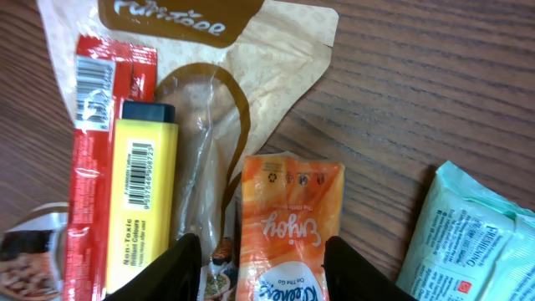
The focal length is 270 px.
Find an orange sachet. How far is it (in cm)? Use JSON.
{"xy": [287, 218], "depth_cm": 11.3}
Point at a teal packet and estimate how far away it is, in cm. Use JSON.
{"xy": [476, 234], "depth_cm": 11.5}
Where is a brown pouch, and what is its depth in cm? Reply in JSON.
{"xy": [250, 50], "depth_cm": 12.0}
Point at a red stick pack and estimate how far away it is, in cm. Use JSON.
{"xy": [92, 150], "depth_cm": 12.1}
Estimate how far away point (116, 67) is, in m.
0.123
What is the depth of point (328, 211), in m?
0.115
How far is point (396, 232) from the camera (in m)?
0.144
